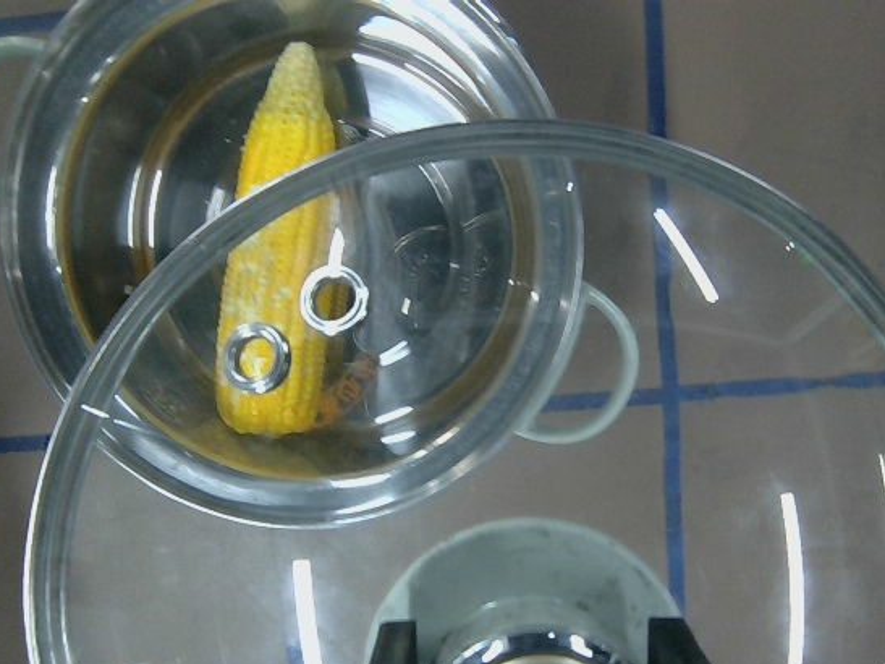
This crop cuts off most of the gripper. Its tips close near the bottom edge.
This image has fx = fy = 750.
Q: lateral offset of the lid at [783, 489] from the end effector's fingertips. Answer in millimeters.
right: 174
Would the gripper have to move left or right to meet the corn at [290, 133]?
left
I need the approach-axis distance from the fingertips to the corn at [290, 133]. Answer in millimeters. Just the number.
196
Up-down offset from the TCP line to the corn at [290, 133], per the wrist camera? Answer in millimeters.
up: 152
